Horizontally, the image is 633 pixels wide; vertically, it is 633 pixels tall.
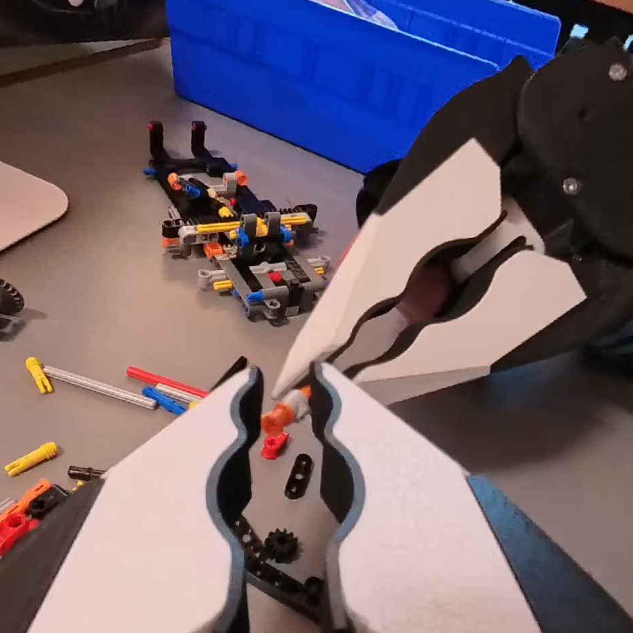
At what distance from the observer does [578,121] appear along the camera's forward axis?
19.5 cm

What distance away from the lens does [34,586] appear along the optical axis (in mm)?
66

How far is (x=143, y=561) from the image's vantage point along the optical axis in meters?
0.071

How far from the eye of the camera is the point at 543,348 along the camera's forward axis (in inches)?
7.05

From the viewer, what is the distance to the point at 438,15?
60.0cm

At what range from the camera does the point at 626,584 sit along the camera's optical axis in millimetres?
223

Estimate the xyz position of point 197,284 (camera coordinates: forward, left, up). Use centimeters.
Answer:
(32.6, 7.2, 1.4)

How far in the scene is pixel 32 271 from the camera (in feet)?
1.003

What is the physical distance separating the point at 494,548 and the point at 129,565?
0.053 meters

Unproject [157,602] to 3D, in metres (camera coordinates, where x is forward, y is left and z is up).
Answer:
(0.065, 0.021, -0.038)

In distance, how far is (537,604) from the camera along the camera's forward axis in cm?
6.7

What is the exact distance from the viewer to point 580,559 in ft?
0.747

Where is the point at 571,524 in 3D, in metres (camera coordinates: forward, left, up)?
(0.243, -0.117, -0.099)
